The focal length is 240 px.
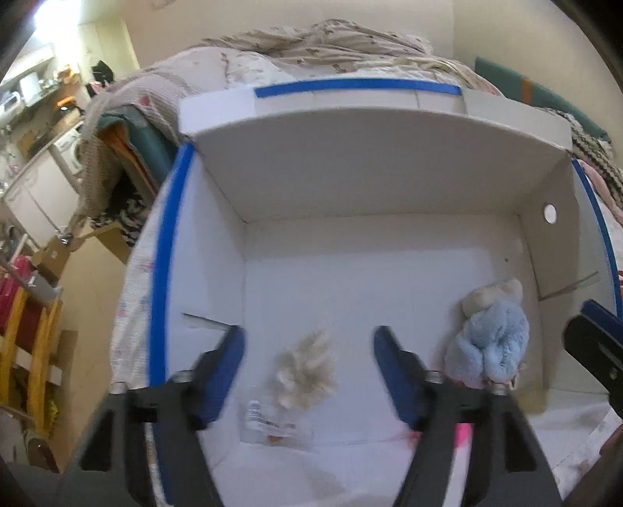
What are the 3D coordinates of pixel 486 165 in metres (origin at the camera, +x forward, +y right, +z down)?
(0.148, 0.149, -0.084)

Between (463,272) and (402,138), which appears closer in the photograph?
(402,138)

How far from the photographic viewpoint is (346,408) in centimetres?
17.3

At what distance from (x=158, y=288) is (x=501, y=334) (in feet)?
0.765

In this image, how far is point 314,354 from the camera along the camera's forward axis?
190 millimetres

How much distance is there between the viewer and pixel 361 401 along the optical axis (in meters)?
0.173

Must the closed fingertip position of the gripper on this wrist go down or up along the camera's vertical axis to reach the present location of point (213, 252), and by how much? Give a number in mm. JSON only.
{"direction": "up", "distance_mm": 44}

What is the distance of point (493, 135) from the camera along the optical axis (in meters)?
0.118

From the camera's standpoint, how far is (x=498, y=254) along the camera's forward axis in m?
0.199

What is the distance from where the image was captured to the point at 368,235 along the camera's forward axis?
0.223 metres

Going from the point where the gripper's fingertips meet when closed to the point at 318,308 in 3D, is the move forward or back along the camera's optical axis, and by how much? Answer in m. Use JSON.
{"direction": "forward", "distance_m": 0.076}

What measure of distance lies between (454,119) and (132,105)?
0.470m

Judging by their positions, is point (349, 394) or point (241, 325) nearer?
point (349, 394)

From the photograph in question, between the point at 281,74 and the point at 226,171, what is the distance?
87.2 centimetres

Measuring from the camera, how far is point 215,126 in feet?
0.411

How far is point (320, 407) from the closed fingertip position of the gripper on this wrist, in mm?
95

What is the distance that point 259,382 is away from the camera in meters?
0.188

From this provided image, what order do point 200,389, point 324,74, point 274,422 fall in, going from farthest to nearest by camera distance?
point 324,74
point 274,422
point 200,389

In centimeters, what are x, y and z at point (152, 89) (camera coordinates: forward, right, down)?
(28.9, -29.6, -33.4)

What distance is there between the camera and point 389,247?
8.53 inches

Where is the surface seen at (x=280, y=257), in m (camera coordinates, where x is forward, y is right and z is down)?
(0.226, -0.027, -0.008)

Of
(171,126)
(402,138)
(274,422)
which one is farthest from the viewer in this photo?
(171,126)

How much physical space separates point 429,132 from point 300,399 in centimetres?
21.4

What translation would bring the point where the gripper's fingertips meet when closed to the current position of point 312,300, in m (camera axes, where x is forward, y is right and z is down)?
(0.079, 0.004, -0.004)

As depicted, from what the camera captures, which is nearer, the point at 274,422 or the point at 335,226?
the point at 274,422

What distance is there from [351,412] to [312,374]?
5.2 cm

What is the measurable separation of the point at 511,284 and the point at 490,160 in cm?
10.7
